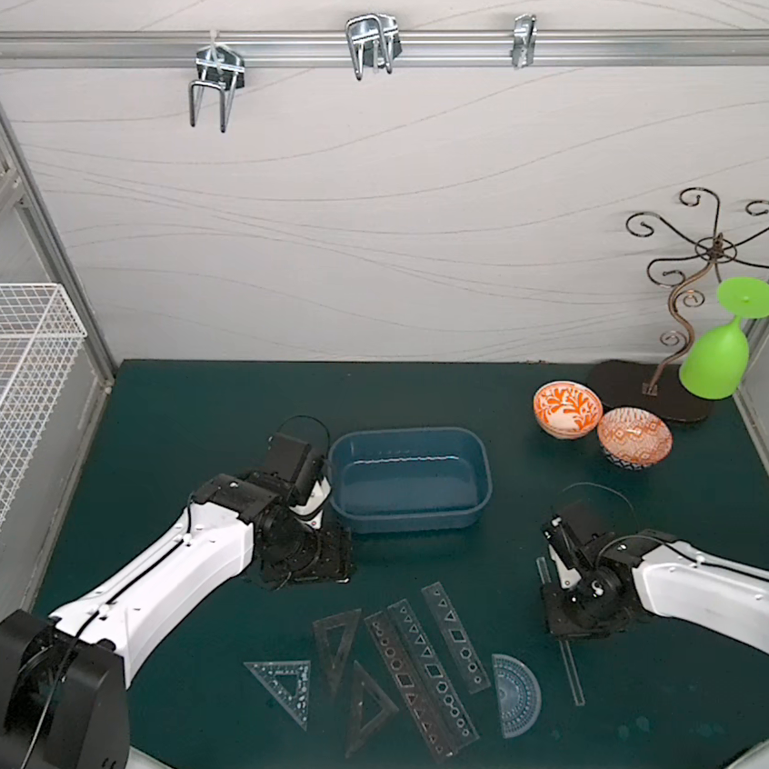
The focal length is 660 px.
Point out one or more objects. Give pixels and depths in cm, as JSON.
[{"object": "clear protractor", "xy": [518, 698], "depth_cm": 85.9}, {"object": "stencil ruler right narrow", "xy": [467, 663], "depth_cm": 88.5}, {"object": "stencil ruler large dark", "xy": [404, 647], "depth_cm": 89.8}, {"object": "metal hook", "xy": [374, 35], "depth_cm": 77.6}, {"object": "orange patterned bowl", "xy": [569, 410], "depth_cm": 114.9}, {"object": "metal hook", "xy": [222, 68], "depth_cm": 79.4}]
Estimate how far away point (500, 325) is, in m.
1.21
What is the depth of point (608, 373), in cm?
120.1
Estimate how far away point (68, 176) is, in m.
0.97
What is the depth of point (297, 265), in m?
1.09
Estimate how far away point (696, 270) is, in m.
0.97
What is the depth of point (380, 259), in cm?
110.6
